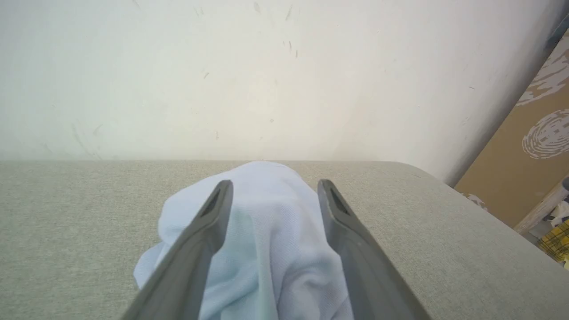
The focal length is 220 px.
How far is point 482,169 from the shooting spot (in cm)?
82.2

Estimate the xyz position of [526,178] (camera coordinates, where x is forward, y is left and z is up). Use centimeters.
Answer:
(65.5, -77.2, -7.5)

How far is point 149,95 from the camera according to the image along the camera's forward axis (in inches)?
16.83

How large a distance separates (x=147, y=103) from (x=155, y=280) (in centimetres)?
46.4

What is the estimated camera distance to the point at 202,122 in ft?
1.604

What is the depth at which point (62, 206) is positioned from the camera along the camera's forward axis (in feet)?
0.740

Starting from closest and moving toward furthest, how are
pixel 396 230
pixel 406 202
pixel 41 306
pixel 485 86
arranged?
pixel 41 306 → pixel 396 230 → pixel 406 202 → pixel 485 86

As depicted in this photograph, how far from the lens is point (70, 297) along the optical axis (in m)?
0.153

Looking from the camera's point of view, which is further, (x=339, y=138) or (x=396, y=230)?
(x=339, y=138)

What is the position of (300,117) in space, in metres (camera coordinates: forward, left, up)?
(0.563, -0.045, 0.096)

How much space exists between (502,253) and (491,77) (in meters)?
0.713

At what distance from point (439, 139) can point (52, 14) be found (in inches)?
42.51

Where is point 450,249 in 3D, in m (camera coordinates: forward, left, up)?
(0.290, -0.228, -0.127)

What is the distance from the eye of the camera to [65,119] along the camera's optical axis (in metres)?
0.400

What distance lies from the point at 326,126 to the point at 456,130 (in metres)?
0.587

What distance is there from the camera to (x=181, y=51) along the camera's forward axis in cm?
40.5

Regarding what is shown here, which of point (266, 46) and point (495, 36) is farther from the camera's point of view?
point (495, 36)

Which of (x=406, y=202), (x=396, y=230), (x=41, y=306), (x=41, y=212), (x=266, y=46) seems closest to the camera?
(x=41, y=306)

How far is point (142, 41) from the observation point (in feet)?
1.239

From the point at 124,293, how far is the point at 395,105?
2.340ft

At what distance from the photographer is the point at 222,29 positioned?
406 millimetres

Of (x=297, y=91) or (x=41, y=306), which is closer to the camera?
(x=41, y=306)

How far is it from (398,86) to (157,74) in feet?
1.971
